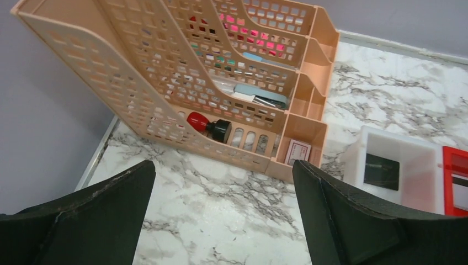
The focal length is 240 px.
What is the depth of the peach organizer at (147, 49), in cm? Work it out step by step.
Physical span ≈ 39.1 cm
Edge pixels: (64, 62), (326, 96)
Apparent span = √((326 − 64)² + (96 − 62)²) = 264 px
Distance = focal length × physical span ÷ apparent span = 240 × 39.1 ÷ 264 = 35.5 cm
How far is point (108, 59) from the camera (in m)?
0.230
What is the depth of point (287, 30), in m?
0.515
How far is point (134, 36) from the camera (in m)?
0.312
